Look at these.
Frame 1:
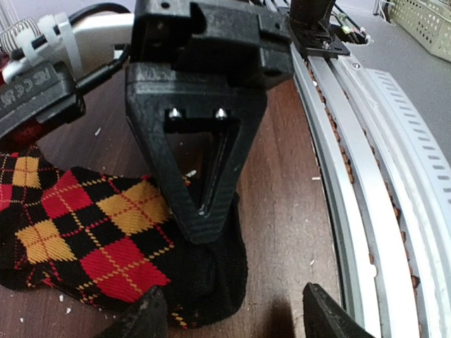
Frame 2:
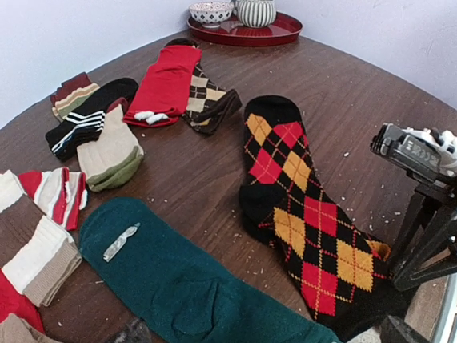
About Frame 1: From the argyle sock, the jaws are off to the right as seen in the photo.
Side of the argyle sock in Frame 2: right.
